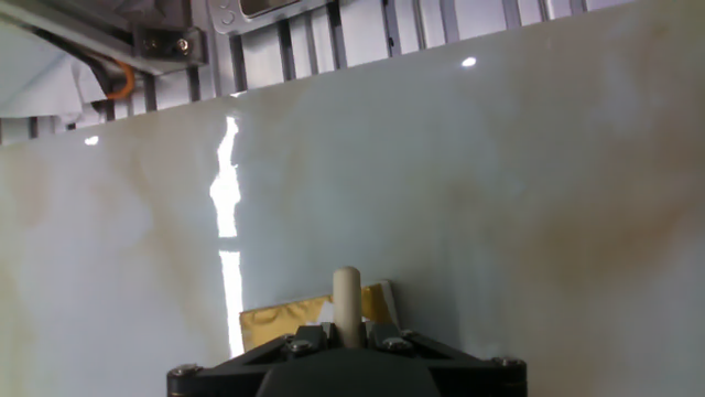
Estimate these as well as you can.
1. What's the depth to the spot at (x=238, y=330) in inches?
14.0
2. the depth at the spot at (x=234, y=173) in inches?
14.3
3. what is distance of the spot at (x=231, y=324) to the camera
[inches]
14.1
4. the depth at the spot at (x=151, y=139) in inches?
15.1
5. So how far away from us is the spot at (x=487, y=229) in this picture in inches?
12.3
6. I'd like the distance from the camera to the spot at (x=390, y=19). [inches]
13.5
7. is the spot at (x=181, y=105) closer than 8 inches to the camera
No
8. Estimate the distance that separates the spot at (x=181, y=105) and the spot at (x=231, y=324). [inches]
6.6
